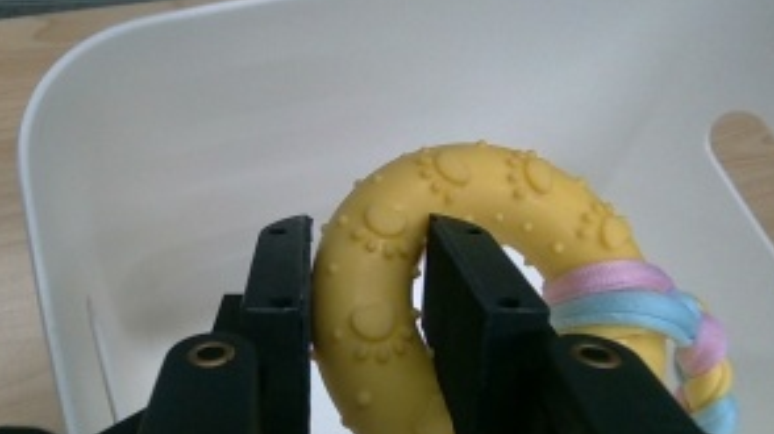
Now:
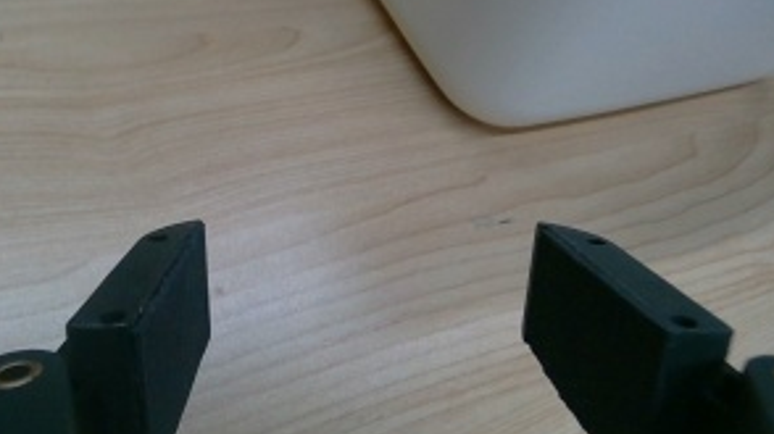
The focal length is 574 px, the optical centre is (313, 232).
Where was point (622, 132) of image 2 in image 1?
out of view
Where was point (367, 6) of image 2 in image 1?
hidden
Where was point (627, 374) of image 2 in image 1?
on the gripper
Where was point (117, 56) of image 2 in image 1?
out of view
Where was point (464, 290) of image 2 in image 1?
out of view
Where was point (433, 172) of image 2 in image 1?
out of view
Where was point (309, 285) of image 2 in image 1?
out of view
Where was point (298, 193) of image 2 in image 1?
out of view
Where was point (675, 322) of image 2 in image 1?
on the gripper
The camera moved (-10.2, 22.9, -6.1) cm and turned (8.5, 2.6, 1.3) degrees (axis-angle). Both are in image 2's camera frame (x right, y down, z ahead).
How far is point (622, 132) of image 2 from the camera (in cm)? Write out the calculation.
In image 1: out of view, so can't triangulate
Depth by eye: about 27.6 cm
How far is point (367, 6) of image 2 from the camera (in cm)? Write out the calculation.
In image 1: hidden, so can't triangulate
Depth by eye: about 27.9 cm
